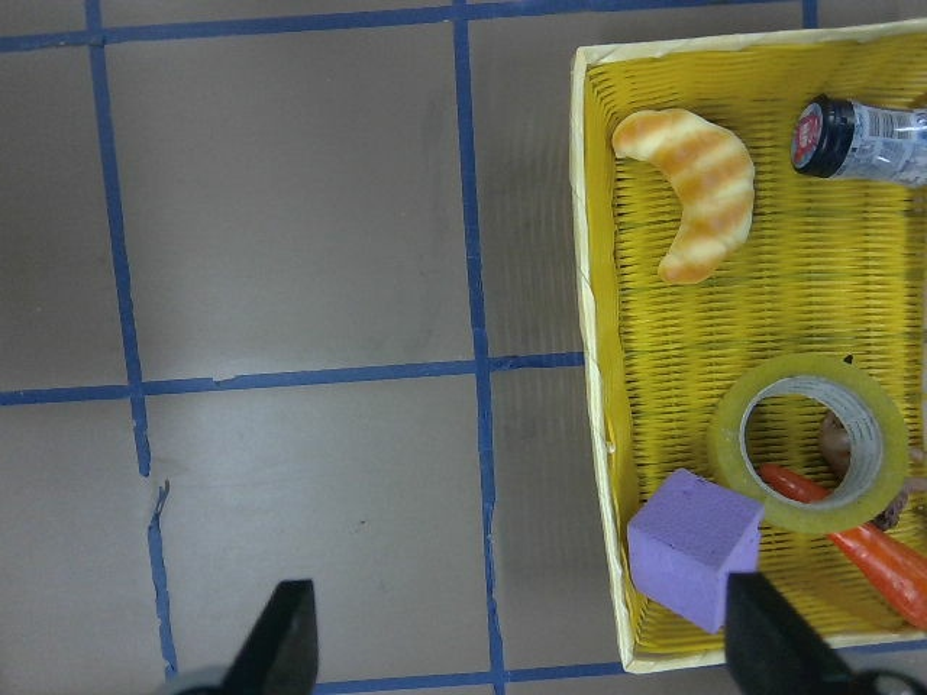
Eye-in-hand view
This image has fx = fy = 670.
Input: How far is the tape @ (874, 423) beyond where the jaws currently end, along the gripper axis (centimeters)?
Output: About 25.4 centimeters.
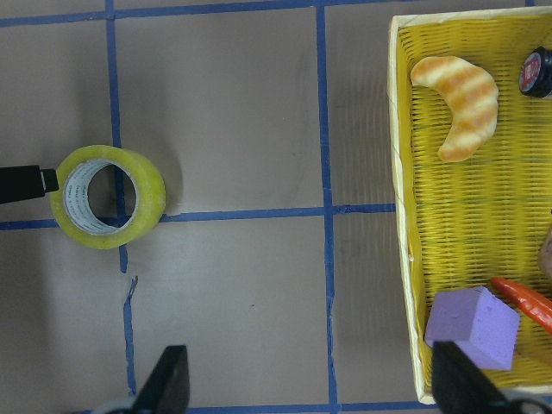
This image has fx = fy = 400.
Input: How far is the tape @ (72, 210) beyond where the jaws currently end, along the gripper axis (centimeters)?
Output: About 27.5 centimeters.
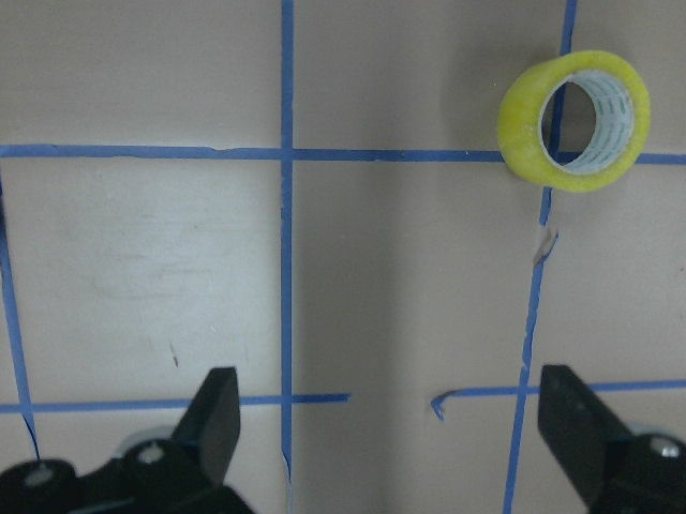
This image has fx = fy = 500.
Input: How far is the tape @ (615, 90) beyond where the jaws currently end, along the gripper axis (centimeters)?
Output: About 28.1 centimeters.
